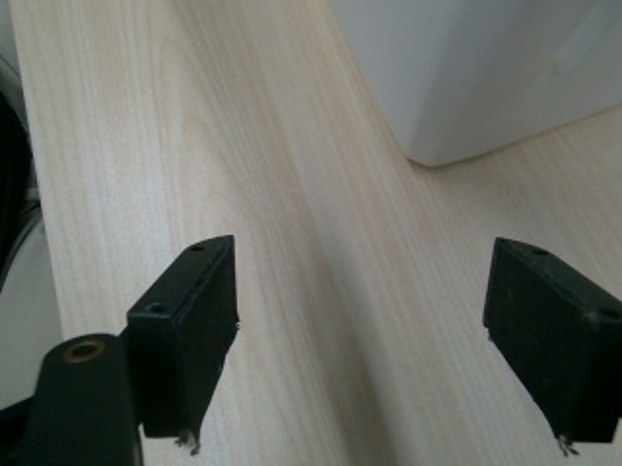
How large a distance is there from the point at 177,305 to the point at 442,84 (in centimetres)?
9.6

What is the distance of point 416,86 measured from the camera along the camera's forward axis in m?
0.131

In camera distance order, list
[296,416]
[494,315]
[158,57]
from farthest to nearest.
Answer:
[158,57]
[296,416]
[494,315]

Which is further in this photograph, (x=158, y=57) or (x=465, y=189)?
(x=158, y=57)

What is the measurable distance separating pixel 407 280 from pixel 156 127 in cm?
12.4

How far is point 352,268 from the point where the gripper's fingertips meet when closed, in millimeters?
53

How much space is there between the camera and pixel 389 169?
175 mm

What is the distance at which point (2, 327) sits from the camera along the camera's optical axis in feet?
0.741

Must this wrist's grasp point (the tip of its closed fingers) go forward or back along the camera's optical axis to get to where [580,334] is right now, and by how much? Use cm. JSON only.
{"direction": "back", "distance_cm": 4.5}

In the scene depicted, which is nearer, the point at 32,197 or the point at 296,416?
the point at 296,416

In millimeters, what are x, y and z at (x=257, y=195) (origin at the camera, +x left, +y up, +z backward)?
(22, 16, -174)

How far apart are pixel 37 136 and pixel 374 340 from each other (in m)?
0.165

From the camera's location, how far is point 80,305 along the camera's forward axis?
163 millimetres

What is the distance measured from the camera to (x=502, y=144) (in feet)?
0.550

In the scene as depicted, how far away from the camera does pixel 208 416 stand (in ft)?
0.498

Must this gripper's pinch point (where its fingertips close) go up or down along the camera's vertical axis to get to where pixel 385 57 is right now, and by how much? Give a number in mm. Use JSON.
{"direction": "up", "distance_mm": 69}

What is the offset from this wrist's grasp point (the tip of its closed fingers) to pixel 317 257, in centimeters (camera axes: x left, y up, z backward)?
(0.9, -0.3, -5.4)

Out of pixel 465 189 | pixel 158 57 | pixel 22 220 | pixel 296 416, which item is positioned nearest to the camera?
pixel 296 416

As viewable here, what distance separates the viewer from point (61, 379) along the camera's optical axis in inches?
2.34

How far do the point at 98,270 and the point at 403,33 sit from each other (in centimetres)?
14.1

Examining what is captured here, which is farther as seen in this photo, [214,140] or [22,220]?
[22,220]

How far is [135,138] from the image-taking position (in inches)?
7.18

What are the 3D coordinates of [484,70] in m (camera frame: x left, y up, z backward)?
(-0.047, 0.043, -0.112)

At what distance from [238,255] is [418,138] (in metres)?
0.082

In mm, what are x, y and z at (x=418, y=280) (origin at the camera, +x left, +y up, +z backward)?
(-42, -18, -163)

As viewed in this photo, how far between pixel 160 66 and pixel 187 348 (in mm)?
161

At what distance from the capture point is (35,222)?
10.10 inches
